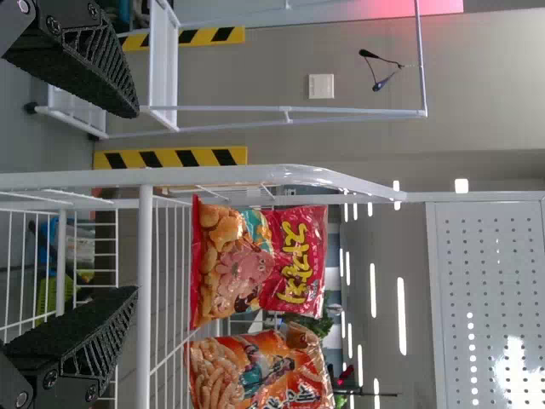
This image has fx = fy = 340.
Question: How far is the pink-red bag at x=259, y=259 from me, looking through this camera?
Answer: ~442 mm

Question: How far is pixel x=207, y=121 from me, looking through this camera?
Answer: ~1658 mm

Question: How far is pixel x=260, y=133 from me, looking through this camera?
Answer: ~1615 mm

Question: How far is pixel x=515, y=160 from me, looking through this camera?
Answer: ~1686 mm

Question: How far is pixel x=489, y=98 from me, looking through this camera?
Answer: ~1529 mm

Question: How far is pixel x=486, y=267 from me, looking through this camera?
Answer: ~515 mm

Question: Tell me which of pixel x=273, y=289 and pixel x=146, y=298 sits nearer to the lens.
Answer: Pixel x=146, y=298

